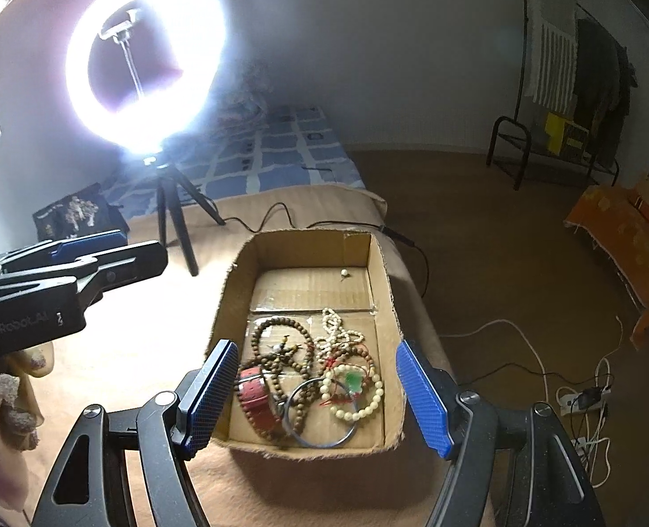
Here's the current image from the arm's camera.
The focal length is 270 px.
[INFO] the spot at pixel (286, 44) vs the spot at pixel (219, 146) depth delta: 195 mm
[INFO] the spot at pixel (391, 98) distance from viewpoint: 1374 mm
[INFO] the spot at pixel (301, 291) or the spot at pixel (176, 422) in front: the spot at pixel (176, 422)
